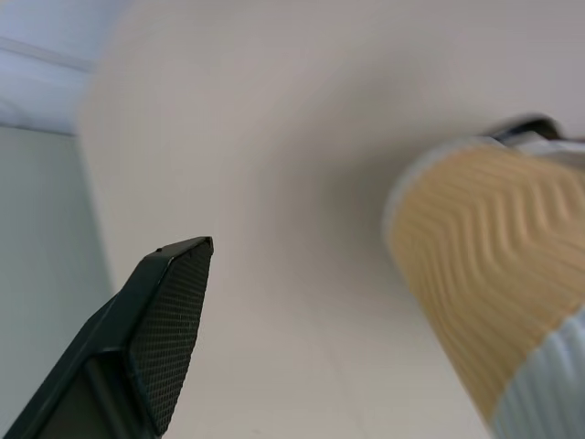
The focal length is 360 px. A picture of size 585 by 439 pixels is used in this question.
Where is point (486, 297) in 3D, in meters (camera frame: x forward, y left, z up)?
(0.108, -0.059, -0.023)

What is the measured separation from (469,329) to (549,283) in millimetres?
26

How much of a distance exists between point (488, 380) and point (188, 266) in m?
0.088

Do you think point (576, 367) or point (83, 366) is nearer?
point (83, 366)

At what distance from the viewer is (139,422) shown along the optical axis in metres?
0.065

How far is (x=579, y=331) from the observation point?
0.084m

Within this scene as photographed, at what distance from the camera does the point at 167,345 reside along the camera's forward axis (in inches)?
2.83

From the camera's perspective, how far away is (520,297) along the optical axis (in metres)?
0.100

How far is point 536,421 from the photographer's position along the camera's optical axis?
88mm

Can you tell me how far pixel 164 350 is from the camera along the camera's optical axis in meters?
0.071

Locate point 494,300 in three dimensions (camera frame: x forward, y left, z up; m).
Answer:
(0.106, -0.060, -0.024)

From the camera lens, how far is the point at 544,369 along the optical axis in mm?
86

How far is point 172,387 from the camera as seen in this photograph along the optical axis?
0.074 metres

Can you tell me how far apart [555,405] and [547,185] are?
0.070 m

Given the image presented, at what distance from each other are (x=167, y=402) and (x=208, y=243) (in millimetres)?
42

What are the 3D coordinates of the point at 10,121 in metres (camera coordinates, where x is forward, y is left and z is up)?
(0.711, 0.570, 0.203)

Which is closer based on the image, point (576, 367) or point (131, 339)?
point (131, 339)

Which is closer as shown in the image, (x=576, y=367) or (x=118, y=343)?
(x=118, y=343)

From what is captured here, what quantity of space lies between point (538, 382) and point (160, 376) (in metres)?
0.088

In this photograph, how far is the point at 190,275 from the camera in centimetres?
8.5
